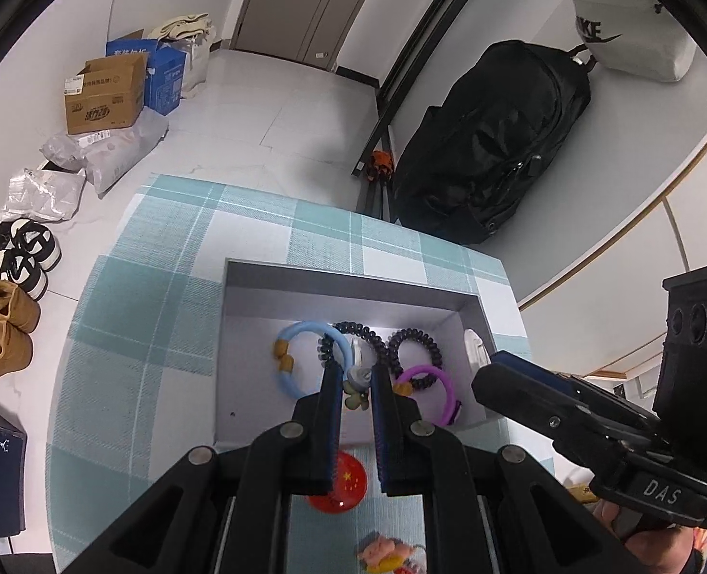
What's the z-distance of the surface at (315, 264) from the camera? about 25.3 cm
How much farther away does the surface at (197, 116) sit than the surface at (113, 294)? about 81.9 cm
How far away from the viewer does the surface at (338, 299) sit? about 19.5 cm
